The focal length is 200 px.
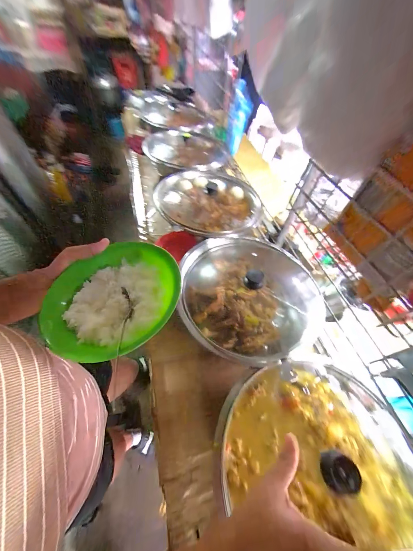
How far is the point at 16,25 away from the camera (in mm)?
1452

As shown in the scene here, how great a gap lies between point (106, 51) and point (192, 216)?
244.1cm

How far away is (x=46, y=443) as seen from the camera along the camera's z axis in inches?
8.16

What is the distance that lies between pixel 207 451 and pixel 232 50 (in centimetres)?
182.8

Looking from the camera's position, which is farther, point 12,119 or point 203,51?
point 203,51

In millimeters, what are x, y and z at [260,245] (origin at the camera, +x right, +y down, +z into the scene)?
(149, -83, 563)

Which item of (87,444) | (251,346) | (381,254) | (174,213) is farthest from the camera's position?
(174,213)

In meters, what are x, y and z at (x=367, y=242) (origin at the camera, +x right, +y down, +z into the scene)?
(0.146, -0.030, 0.183)

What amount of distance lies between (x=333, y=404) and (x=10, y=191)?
1276 mm

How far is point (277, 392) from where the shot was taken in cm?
38.4

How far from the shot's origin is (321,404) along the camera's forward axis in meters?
0.366

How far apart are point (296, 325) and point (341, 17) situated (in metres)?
0.411

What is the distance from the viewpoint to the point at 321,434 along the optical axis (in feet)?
1.130

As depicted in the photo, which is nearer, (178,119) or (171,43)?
(178,119)

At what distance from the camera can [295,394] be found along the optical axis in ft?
1.239

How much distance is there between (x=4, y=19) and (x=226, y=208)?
230.5 centimetres

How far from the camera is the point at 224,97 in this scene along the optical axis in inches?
32.00

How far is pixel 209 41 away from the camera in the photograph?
107.4 centimetres

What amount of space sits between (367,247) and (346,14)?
207 mm

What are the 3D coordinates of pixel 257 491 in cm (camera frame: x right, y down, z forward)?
(5.4, 22.8, 21.4)

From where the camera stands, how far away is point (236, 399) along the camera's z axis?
0.344 m

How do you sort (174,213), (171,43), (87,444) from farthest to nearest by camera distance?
1. (171,43)
2. (174,213)
3. (87,444)

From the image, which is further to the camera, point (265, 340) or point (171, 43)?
point (171, 43)
